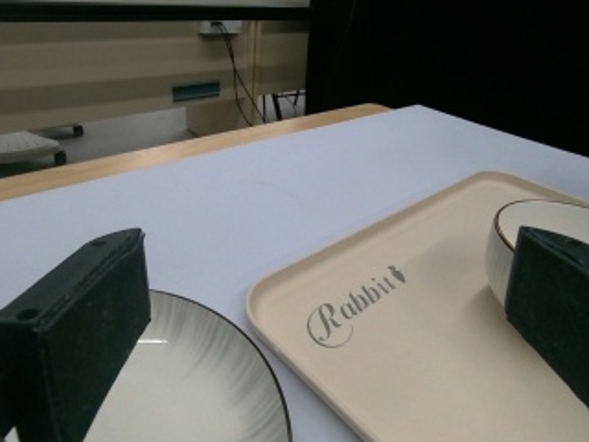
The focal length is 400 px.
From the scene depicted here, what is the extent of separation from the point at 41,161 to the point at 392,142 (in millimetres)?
1602

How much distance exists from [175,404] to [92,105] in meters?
1.329

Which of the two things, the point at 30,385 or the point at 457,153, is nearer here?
the point at 30,385

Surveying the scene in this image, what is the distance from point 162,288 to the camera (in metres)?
0.271

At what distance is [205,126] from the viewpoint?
1.975 meters

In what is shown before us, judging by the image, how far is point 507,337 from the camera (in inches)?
10.25

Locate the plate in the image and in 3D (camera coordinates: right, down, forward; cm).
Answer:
[170, 387], at (-6.3, 8.5, 20.1)

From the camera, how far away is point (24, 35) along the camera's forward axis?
1068 millimetres

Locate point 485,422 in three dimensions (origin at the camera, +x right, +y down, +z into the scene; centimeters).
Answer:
(9.8, 10.4, 20.7)

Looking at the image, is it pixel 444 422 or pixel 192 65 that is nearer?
pixel 444 422

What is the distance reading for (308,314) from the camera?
0.260m

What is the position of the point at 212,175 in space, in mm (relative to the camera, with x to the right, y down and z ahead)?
(-87, -48, 422)

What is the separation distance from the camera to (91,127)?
201.0cm

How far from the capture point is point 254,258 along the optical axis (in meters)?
0.309

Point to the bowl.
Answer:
(573, 229)

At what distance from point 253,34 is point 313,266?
1.448 metres

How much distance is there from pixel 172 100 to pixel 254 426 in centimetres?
145.5

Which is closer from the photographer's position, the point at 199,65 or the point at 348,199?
the point at 348,199

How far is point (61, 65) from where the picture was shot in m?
1.165
